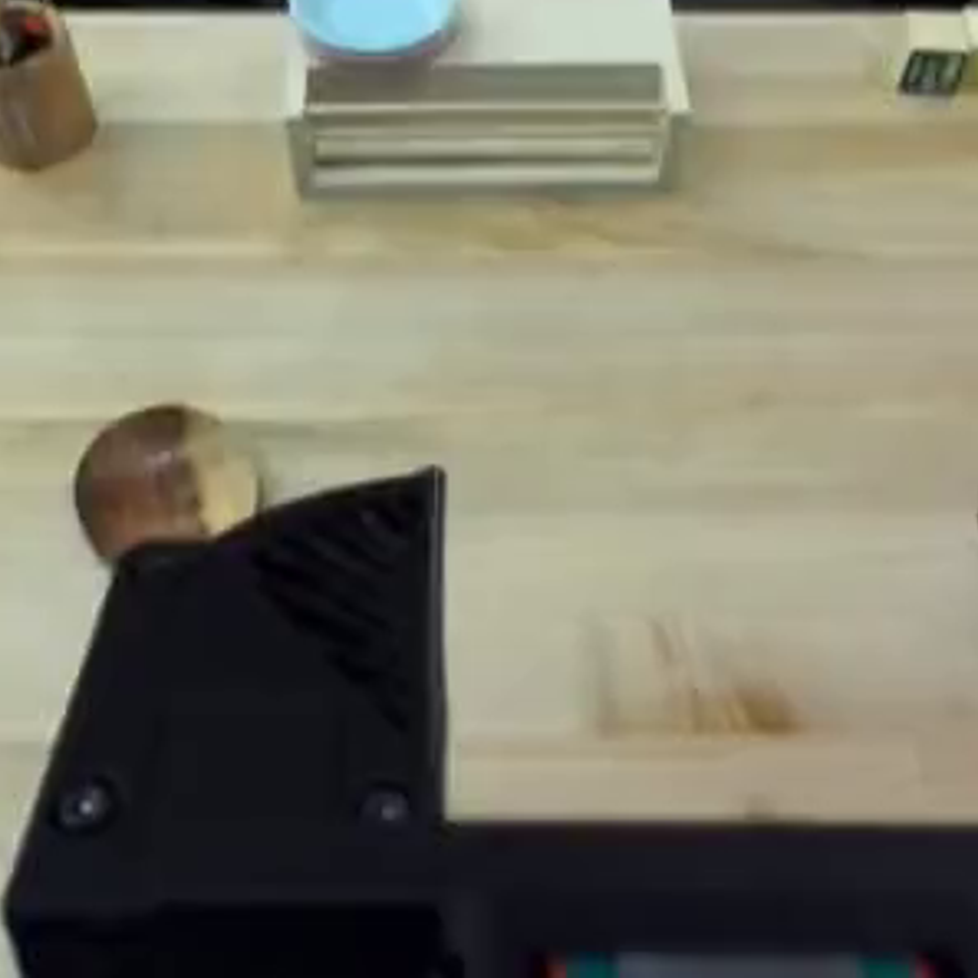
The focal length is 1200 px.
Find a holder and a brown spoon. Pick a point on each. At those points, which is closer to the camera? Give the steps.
Holder: at (24, 100), depth ≈ 55.9 cm
Brown spoon: at (166, 479), depth ≈ 47.2 cm
Compare the depths: 47.2 < 55.9
Answer: brown spoon
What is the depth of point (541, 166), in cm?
57.4
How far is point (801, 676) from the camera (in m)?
0.444
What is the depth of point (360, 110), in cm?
54.8
